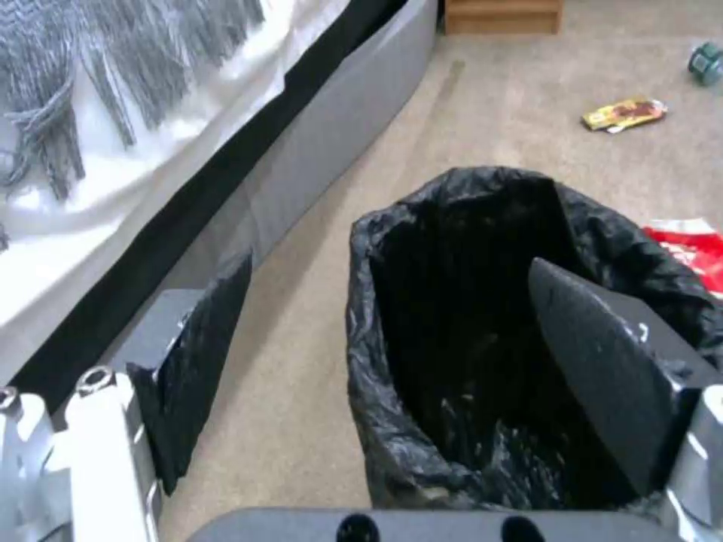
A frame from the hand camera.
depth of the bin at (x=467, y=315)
about 424 mm
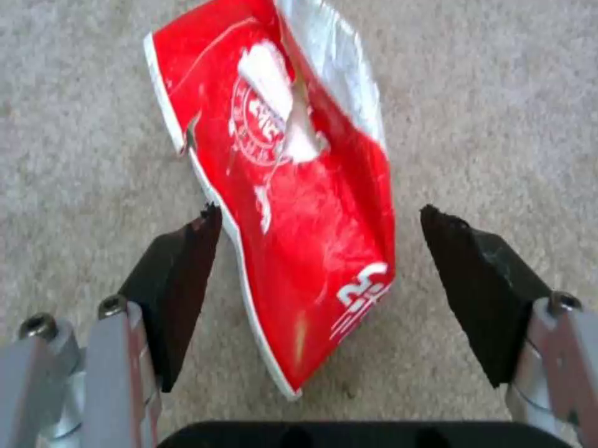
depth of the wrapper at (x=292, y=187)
about 116 mm
